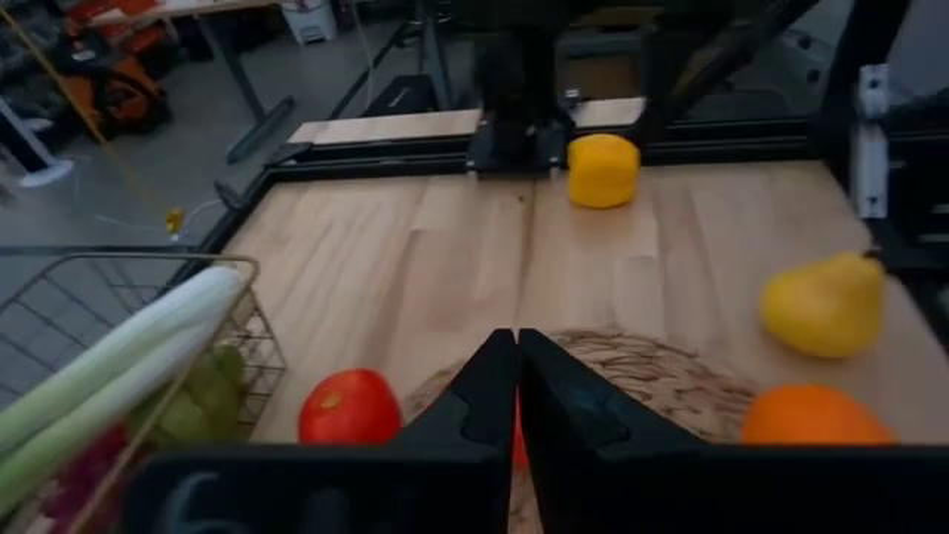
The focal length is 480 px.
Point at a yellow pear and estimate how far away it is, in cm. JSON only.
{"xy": [822, 297], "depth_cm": 34.4}
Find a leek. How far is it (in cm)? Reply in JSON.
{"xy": [193, 304], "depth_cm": 34.4}
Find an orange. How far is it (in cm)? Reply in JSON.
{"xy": [802, 414], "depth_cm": 26.4}
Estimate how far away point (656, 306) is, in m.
0.438
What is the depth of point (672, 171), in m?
0.580
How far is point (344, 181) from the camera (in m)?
0.686
